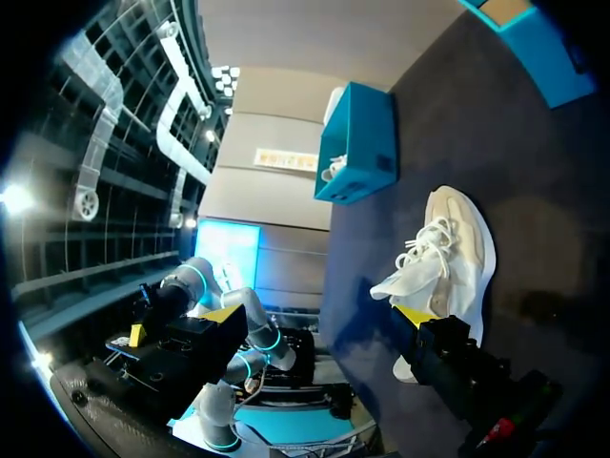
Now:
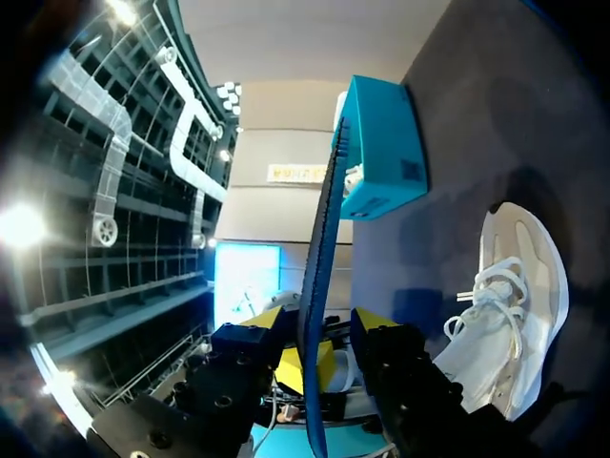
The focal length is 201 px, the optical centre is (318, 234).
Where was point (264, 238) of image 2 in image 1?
[246, 218]
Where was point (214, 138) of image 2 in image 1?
[202, 118]
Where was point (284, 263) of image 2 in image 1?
[263, 244]
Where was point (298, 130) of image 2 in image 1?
[288, 118]
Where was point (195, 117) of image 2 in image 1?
[186, 95]
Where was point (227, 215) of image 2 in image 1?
[211, 194]
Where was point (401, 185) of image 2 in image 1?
[376, 174]
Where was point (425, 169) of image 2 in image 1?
[396, 163]
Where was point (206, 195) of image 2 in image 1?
[188, 174]
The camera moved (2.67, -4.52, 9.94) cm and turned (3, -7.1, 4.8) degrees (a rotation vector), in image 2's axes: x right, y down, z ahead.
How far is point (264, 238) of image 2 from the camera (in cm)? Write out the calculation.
In image 1: (246, 218)
Lens distortion: small
With the camera's turn undone = (246, 218) rotated by (-3, 7.1, -4.8) degrees = (273, 234)
Shift in x = 273 − 264 = 9 px, too small to triangulate
Depth by eye ≈ 192.9 cm
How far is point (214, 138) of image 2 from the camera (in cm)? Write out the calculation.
In image 1: (202, 118)
Lens distortion: too large to triangulate
Depth by eye ≈ 541.5 cm
